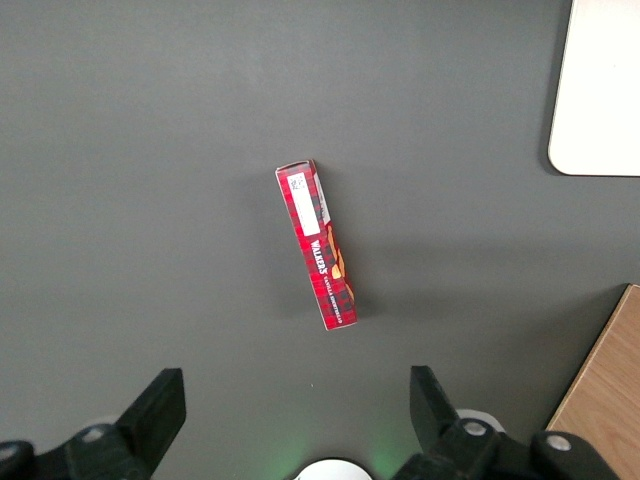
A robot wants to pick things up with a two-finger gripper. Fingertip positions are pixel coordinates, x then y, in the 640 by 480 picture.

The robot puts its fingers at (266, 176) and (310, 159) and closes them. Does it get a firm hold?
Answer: No

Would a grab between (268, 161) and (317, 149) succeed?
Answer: No

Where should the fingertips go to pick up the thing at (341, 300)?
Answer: [[297, 250], [343, 238]]

